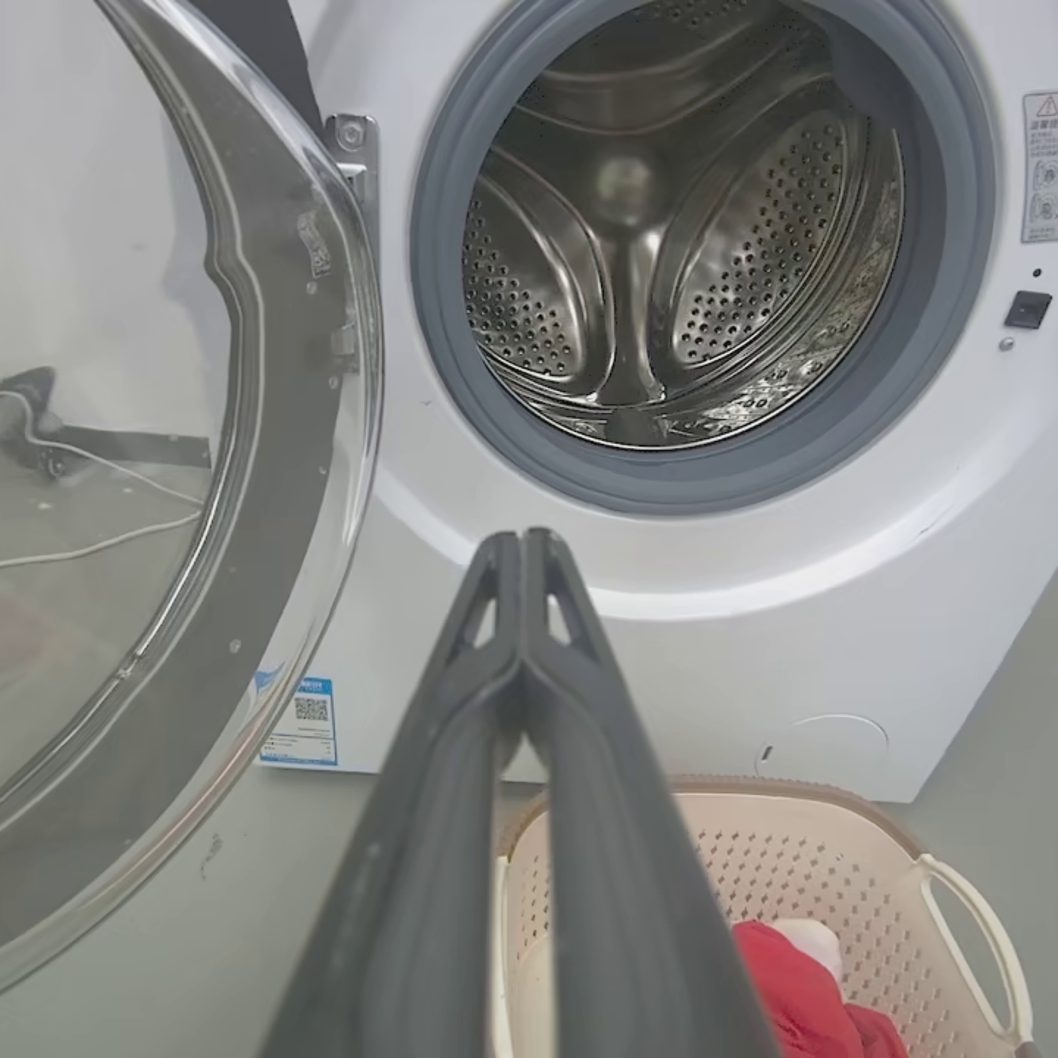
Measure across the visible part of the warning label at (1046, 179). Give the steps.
Actual size ≈ 7.9 cm
Edges: (1046, 240), (1048, 93)
Size in pixels = √((1048 − 1046)² + (240 − 93)²) = 147 px
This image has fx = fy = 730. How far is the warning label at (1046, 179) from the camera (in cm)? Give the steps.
Distance from the camera = focal length × actual size / size in pixels = 730 × 7.9 / 147 = 39.2 cm
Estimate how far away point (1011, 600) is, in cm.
53.8
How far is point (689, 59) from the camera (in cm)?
67.2
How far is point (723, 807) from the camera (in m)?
0.54
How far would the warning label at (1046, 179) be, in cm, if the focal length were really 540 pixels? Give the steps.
Distance from the camera = focal length × actual size / size in pixels = 540 × 7.9 / 147 = 29.0 cm
